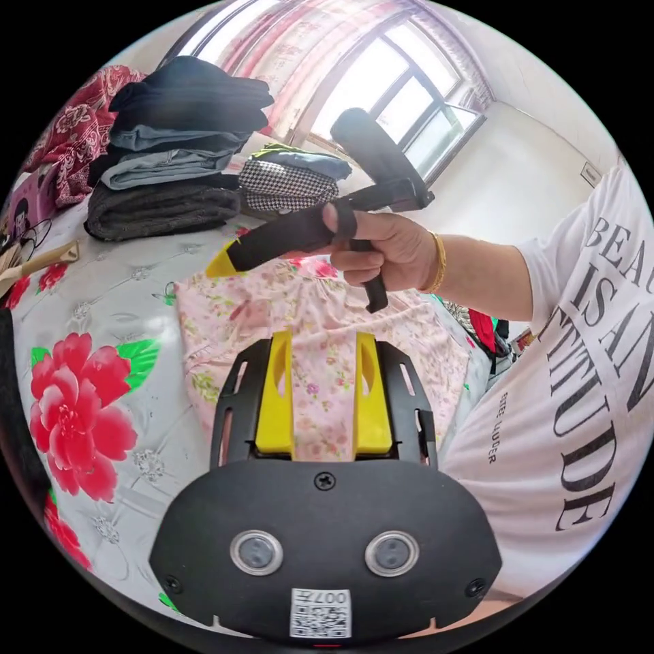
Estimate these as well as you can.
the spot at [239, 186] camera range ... 37.2 centimetres.
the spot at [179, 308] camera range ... 21.8 centimetres.
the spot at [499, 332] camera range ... 88.8 centimetres.
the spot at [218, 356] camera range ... 21.4 centimetres.
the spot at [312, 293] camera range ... 36.6 centimetres.
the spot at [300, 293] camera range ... 36.4 centimetres.
